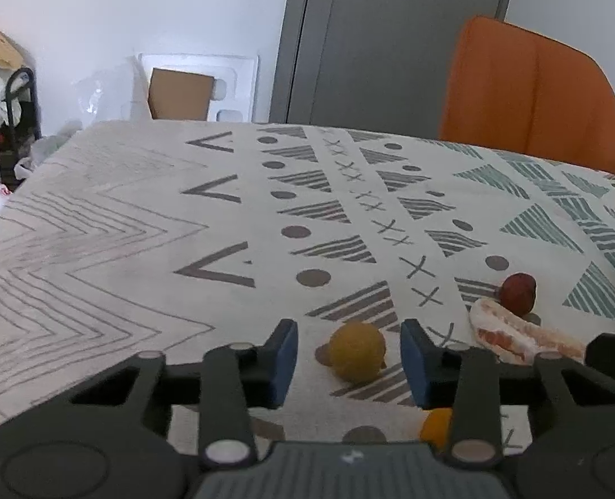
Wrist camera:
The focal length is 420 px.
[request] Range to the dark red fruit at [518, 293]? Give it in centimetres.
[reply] About 22.3 cm
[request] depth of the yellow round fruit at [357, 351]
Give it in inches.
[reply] About 6.9 in
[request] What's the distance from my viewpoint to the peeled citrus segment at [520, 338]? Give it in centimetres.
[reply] About 19.3 cm
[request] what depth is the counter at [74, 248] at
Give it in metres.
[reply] About 0.221 m
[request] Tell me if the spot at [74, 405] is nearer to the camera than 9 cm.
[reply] Yes
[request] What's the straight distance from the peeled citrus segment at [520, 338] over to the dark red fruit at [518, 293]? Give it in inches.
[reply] About 1.6 in
